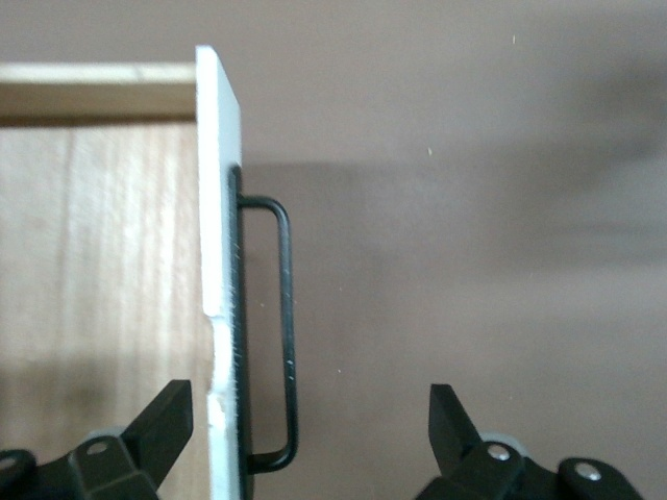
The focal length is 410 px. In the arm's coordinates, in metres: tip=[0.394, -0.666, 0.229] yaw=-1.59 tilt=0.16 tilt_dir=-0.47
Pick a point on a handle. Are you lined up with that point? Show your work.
Handle: pixel (263, 463)
Where the gripper would land: (310, 332)
Gap right in the picture ≈ -0.027 m
Gap up in the picture ≈ -0.049 m
Picture right, in the arm's axes = (cos(yaw), sin(yaw)) = (cos(-1.59), sin(-1.59)) = (-0.019, -1.000)
Picture up, in the arm's axes = (-sin(yaw), cos(yaw)) = (1.000, -0.019)
Move = gap right × picture right + gap up × picture up = -0.027 × (-0.019, -1.000) + (-0.049) × (1.000, -0.019) = (-0.048, 0.028) m
Goal = tip + move = (0.394, -0.666) + (-0.048, 0.028) = (0.346, -0.638) m
Length of the move = √((-0.048)² + 0.028²) = 0.056 m
Lined up (within 0.02 m)? 0.056 ≥ 0.02, so no
